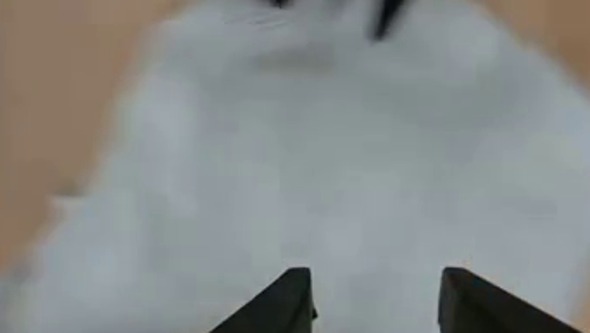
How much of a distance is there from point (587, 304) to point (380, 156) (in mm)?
102

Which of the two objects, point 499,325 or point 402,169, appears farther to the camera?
point 402,169

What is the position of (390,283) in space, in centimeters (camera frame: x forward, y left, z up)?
(21.3, -3.7, -4.5)

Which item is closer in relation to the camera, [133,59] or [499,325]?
[499,325]

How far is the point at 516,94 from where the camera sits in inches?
9.14

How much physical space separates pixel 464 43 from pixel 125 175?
149 mm

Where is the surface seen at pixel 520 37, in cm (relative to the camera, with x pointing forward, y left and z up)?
(23.9, -9.6, 5.5)

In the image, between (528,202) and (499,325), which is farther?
(528,202)

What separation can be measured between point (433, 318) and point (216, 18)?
0.148 m

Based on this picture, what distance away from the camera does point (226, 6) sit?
0.770ft

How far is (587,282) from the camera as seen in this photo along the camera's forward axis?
0.217 meters

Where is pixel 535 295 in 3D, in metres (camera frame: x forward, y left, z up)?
(0.215, -0.095, -0.051)

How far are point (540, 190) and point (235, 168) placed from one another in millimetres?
124

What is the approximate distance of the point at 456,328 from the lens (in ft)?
0.300

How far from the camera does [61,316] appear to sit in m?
0.205

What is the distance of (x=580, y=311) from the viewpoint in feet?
0.703

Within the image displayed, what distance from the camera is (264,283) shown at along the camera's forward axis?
0.691 ft

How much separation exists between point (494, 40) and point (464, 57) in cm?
1.5

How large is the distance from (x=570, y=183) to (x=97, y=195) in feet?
0.620

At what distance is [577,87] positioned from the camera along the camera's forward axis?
0.234 meters

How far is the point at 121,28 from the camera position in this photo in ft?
0.755
